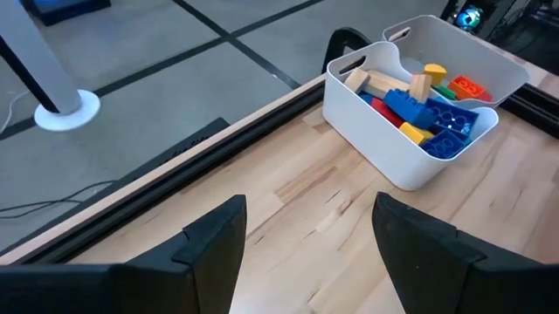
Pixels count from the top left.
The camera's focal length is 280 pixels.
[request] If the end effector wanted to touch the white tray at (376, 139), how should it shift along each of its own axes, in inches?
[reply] right by 4.2, then down by 1.6, then forward by 9.6
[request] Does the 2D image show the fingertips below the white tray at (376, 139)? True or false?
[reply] true
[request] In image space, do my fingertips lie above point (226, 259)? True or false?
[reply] true
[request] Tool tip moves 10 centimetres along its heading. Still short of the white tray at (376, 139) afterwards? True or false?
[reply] true
